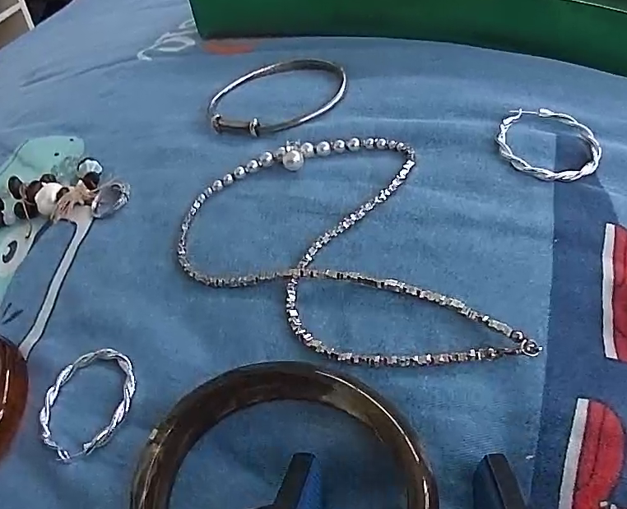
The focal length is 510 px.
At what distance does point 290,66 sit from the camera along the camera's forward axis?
0.263 meters

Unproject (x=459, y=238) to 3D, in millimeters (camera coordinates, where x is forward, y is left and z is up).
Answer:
(153, -45, 5)

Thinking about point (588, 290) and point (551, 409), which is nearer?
point (551, 409)

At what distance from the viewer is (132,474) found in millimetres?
126

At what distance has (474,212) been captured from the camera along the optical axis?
15.9 centimetres

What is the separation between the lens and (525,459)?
10.3 centimetres

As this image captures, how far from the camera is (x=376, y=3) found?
0.822 ft

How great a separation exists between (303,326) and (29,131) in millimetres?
288

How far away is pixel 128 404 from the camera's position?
14.3cm

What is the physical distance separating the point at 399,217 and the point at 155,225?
0.320 ft

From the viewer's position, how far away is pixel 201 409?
0.129 metres

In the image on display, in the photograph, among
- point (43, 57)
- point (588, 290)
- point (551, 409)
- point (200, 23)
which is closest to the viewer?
point (551, 409)

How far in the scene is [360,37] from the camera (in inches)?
10.64

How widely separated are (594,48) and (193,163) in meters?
0.194

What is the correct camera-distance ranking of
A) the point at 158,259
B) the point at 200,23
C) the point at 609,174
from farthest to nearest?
1. the point at 200,23
2. the point at 158,259
3. the point at 609,174

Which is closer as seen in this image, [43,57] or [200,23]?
[200,23]

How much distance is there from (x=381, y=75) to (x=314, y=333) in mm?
145

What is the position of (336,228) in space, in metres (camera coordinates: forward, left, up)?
(0.167, -0.008, 0.009)

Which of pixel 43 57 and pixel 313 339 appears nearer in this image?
pixel 313 339

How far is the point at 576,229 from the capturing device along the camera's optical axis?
0.477 ft

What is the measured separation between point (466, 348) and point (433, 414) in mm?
21

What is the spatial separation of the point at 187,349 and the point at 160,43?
0.284 metres

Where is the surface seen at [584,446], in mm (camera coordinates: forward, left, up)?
(101, -64, -44)
